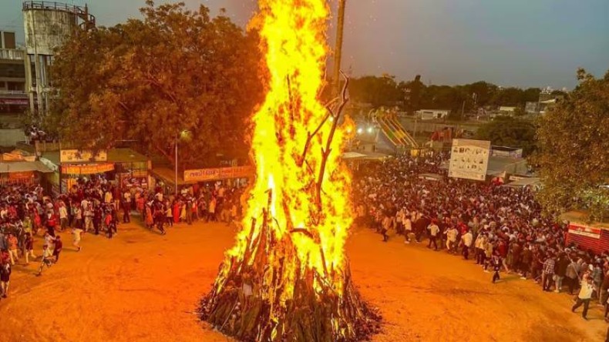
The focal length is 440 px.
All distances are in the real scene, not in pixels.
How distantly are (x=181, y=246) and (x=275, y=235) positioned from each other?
808 centimetres

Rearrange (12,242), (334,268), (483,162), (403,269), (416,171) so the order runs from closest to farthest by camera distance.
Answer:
(334,268) < (12,242) < (403,269) < (483,162) < (416,171)

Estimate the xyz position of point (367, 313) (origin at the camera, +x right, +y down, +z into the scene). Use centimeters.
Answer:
(182, 411, 1259)

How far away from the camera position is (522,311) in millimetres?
13609

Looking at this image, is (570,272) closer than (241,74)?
Yes

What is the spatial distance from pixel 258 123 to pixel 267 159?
1059 mm

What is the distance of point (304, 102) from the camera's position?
1186 centimetres

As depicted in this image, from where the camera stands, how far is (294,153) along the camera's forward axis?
452 inches

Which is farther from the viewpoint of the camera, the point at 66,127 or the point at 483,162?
the point at 483,162

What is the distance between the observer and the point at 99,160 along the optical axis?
79.5ft

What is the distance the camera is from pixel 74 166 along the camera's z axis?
22.9m

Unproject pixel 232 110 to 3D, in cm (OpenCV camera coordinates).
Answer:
(-406, -341, 2453)

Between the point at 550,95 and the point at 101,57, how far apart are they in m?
80.1

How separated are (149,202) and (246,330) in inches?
446

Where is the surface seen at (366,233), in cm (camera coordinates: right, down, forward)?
(310, 314, 2177)

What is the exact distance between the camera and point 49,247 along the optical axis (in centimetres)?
1423

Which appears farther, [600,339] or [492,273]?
[492,273]

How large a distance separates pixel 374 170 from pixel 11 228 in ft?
88.3

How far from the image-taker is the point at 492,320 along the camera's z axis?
12.9 metres

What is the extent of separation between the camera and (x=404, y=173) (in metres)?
34.9

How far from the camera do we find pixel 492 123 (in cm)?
5112

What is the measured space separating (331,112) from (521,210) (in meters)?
17.9

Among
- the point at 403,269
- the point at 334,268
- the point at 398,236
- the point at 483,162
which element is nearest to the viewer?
the point at 334,268
